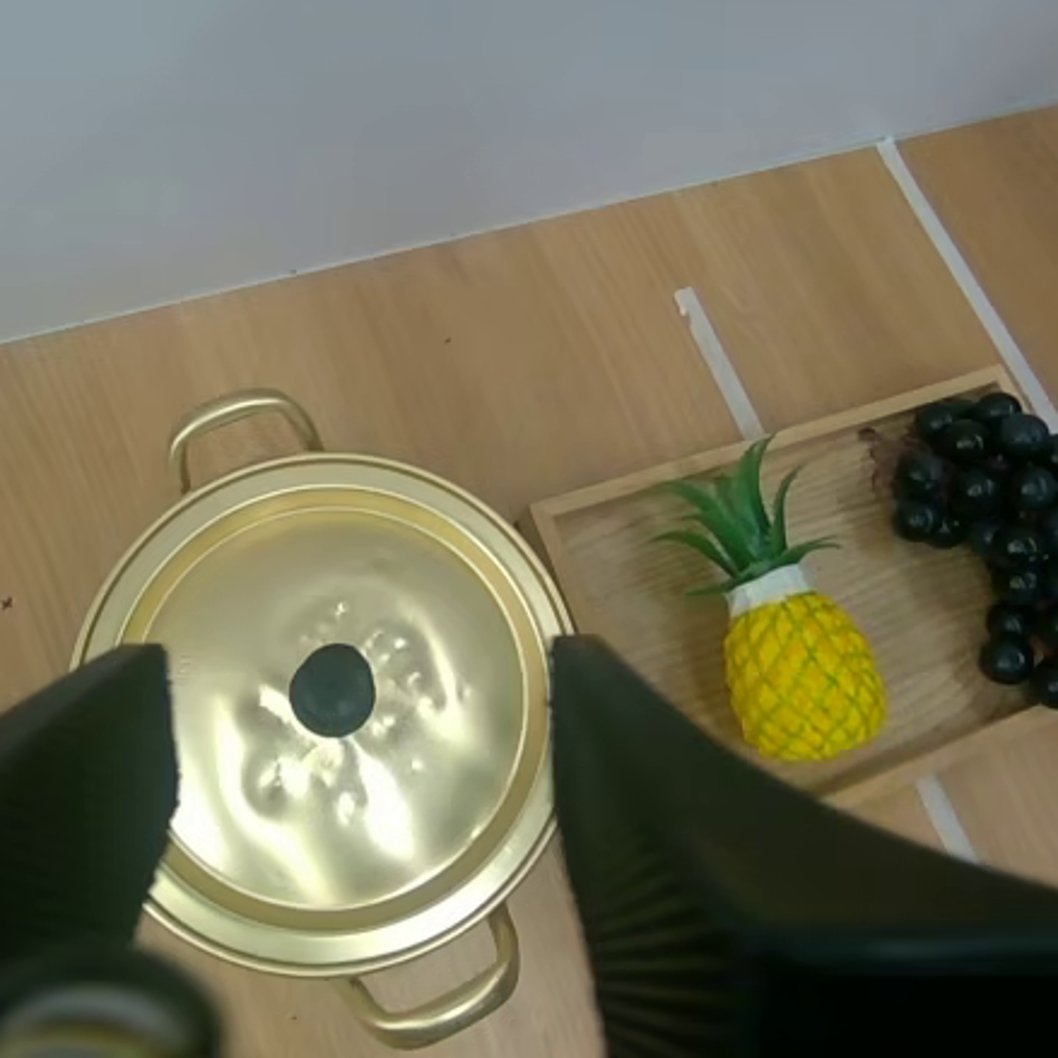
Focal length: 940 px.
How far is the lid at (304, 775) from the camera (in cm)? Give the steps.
Actual size ≈ 17.1 cm
Edge pixels: (260, 972), (377, 458)
Size in pixels = √((377 − 260)² + (972 − 458)²) = 527 px
Depth = focal length × actual size / size in pixels = 940 × 17.1 / 527 = 30.5 cm
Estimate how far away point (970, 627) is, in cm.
43.0
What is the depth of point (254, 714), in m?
0.30
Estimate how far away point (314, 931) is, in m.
0.29
